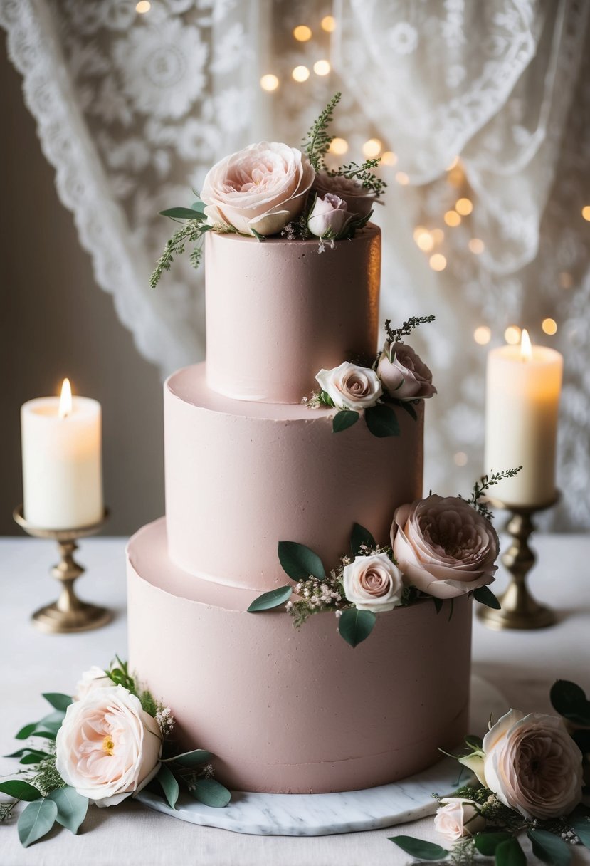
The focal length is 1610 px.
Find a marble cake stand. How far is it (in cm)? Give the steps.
Position in the image: (339, 804)
Opposite edges: (139, 801), (505, 710)
Apparent span = √((505 − 139)² + (801 − 710)²) = 377 px
Real span ≈ 26.9 cm
Distance = focal length × real span / apparent span = 1610 × 26.9 / 377 = 114.9 cm
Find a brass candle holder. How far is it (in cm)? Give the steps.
Position in the image: (519, 572)
Opposite edges: (516, 627), (522, 505)
Apparent span = √((522 − 516)² + (627 − 505)²) = 122 px
Real span ≈ 11.2 cm
Distance = focal length × real span / apparent span = 1610 × 11.2 / 122 = 147.8 cm
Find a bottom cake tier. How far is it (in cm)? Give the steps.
Position in the image: (296, 681)
Opposite edges: (129, 634), (467, 728)
Apparent span = √((467 − 129)² + (728 − 634)²) = 351 px
Real span ≈ 25.2 cm
Distance = focal length × real span / apparent span = 1610 × 25.2 / 351 = 115.6 cm
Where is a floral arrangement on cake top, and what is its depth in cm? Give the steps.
Position in the image: (398, 565)
Opposite edges: (251, 612), (494, 532)
Apparent span = √((494 − 251)² + (612 − 532)²) = 256 px
Real span ≈ 18.2 cm
Distance = focal length × real span / apparent span = 1610 × 18.2 / 256 = 114.5 cm
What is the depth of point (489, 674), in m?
1.369
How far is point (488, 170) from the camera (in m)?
1.653
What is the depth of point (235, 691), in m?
1.153
